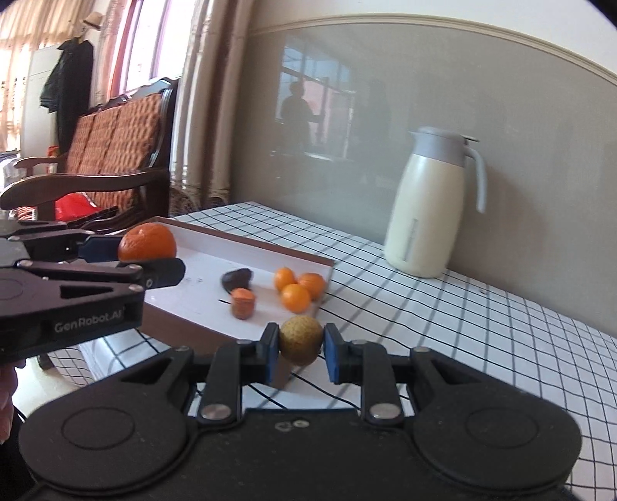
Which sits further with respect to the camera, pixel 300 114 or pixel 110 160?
pixel 110 160

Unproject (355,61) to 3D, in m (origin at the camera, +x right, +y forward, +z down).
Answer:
(0.130, 0.574, -0.494)

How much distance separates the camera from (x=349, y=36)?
0.557 m

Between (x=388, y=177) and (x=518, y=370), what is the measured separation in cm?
48.8

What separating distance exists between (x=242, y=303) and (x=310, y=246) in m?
0.278

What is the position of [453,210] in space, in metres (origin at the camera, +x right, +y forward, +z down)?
(0.272, 0.461, -0.092)

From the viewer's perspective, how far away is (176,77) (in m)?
0.874

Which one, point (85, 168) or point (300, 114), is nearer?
point (300, 114)

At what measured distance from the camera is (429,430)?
0.048 metres

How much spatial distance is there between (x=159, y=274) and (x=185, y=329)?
11.0 cm

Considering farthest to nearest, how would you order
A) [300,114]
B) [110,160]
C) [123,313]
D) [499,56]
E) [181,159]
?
[110,160], [181,159], [300,114], [499,56], [123,313]

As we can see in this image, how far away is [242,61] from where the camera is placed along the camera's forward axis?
69.1 cm

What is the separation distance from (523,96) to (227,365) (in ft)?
2.248

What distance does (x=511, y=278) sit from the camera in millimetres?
509

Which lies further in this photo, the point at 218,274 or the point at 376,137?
the point at 376,137

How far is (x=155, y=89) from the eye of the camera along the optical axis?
898mm

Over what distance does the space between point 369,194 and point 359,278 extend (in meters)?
0.266

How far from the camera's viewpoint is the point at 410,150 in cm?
57.5

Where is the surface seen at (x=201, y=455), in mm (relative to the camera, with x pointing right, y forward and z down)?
(-19, 43, 36)

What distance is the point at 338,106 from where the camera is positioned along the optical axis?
25.09 inches

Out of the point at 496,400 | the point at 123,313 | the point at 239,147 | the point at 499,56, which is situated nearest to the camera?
the point at 496,400

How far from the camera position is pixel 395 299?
43.4cm

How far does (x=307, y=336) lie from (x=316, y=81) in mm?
727
